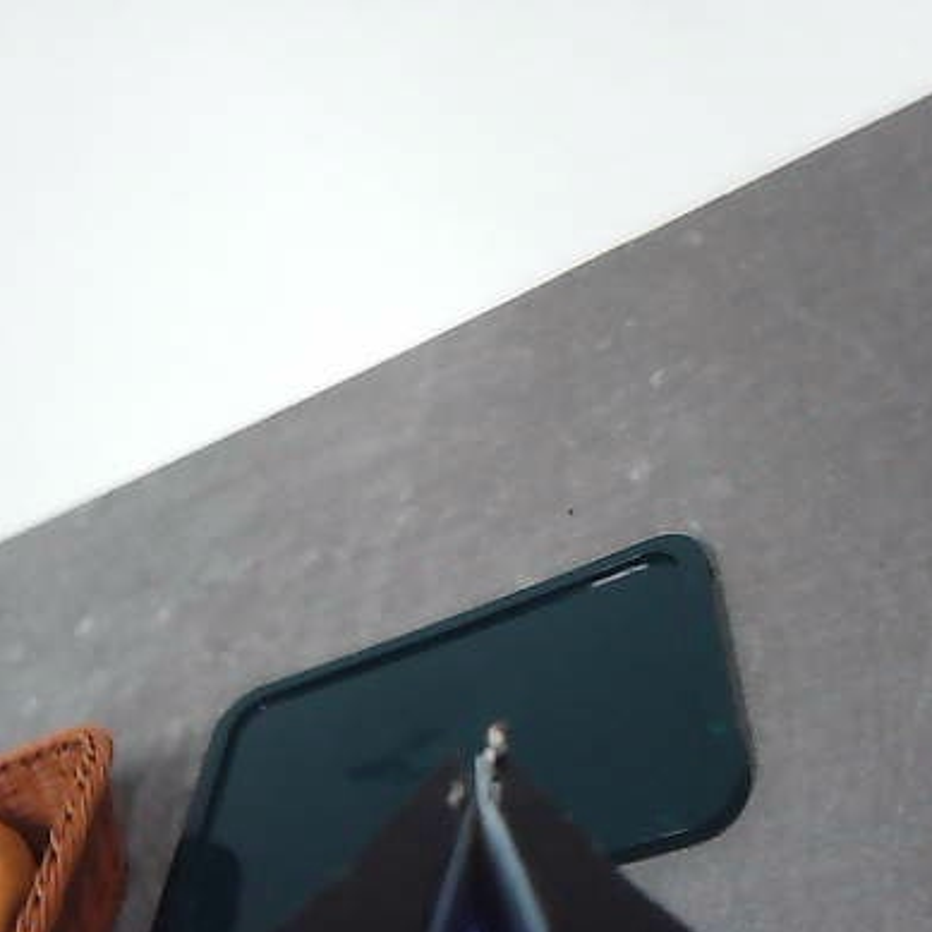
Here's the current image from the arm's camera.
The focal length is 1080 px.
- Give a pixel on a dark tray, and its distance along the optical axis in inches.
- <602, 696>, 17.5 inches
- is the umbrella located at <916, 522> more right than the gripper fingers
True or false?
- I don't see the umbrella anywhere in the frame.
